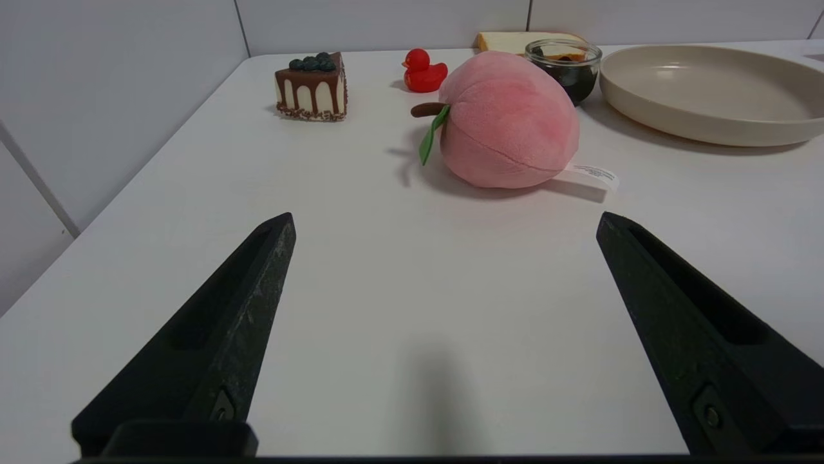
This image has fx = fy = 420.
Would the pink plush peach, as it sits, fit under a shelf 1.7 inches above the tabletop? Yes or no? No.
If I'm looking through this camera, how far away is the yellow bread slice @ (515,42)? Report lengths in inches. 21.7 inches.
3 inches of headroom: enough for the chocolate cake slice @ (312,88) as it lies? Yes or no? Yes.
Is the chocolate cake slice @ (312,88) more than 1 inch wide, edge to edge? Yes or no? Yes.
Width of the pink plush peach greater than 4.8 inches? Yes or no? No.
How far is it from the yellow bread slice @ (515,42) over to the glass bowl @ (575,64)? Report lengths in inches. 6.5 inches.
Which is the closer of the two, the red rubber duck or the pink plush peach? The pink plush peach.
